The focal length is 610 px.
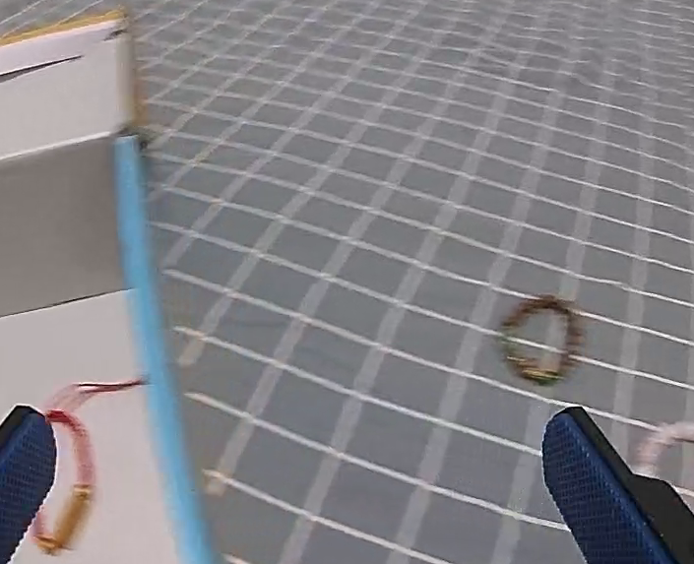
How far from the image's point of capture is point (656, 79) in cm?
61.3

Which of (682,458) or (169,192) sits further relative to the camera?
(169,192)

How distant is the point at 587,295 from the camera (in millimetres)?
389

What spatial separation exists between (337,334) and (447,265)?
95 millimetres

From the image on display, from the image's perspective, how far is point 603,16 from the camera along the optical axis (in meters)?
0.711

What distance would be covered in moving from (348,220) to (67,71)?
282 millimetres

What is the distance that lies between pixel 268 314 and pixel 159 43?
16.43 inches

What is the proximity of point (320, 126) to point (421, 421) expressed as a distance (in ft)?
0.952

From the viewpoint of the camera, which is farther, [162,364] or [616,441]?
[616,441]

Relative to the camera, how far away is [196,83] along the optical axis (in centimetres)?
56.5

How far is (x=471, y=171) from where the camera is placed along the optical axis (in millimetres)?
478

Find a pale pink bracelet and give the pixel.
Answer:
(689, 459)

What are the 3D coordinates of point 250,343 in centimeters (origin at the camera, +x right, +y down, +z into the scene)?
(-5.6, 3.6, 35.3)

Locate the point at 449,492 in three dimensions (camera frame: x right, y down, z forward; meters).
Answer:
(0.054, 0.109, 0.297)

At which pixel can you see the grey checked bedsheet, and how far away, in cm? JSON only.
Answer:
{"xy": [487, 80], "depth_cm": 58.3}

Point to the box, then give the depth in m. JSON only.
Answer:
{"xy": [153, 355], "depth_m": 0.210}

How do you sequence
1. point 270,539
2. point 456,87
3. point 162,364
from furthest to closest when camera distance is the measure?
point 456,87 → point 270,539 → point 162,364

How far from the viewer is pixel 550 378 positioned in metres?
0.340

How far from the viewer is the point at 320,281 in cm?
38.8

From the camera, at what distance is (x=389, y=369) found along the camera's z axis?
34.5 centimetres

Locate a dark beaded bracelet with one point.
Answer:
(541, 341)
